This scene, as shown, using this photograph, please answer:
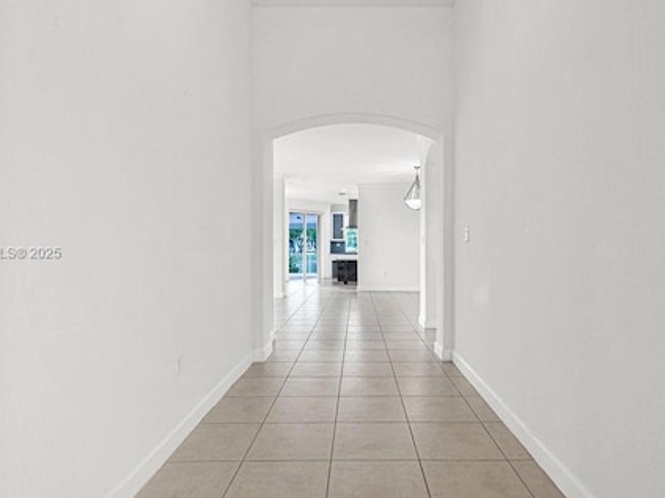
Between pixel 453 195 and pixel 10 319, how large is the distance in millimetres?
3628

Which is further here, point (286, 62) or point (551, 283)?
point (286, 62)

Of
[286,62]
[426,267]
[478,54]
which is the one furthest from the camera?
[426,267]

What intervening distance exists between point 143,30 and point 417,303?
751cm

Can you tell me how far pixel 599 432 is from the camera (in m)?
1.73

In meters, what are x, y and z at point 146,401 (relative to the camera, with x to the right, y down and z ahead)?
(-0.84, 0.69, 2.27)

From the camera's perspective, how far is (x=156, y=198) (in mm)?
2414

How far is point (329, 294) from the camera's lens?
11.1 meters

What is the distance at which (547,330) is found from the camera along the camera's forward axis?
2207mm

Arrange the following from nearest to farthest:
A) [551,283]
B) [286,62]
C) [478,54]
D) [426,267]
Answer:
[551,283] → [478,54] → [286,62] → [426,267]

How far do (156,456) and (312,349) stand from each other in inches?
110

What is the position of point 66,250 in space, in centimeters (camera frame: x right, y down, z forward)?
(-87, 1, 167)

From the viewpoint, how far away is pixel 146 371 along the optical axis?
7.49ft

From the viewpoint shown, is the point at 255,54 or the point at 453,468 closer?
the point at 453,468

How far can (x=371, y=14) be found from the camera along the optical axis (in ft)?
14.5

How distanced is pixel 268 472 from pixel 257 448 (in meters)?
0.29

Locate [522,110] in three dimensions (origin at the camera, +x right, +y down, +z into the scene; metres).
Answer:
(1.02, -0.74, 2.57)

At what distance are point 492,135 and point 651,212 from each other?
1825mm

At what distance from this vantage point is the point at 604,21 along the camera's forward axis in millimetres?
1710

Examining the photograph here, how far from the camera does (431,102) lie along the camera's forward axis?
173 inches

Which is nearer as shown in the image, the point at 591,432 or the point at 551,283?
the point at 591,432

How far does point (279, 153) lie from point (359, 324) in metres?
3.47

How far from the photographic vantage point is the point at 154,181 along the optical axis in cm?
239
